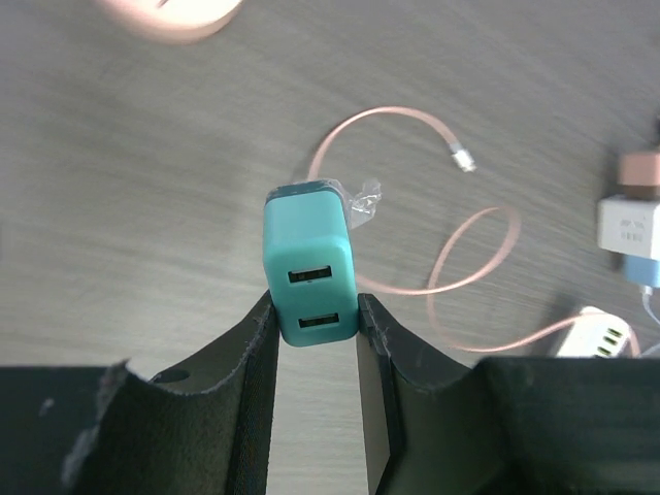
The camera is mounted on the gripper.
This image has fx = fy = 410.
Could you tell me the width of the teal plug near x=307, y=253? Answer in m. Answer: ~0.026 m.
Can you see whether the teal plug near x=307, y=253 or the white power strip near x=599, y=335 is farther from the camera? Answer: The white power strip.
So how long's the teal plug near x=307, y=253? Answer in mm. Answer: ~54 mm.
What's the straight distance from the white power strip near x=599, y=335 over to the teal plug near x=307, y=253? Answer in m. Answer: ~0.453 m.
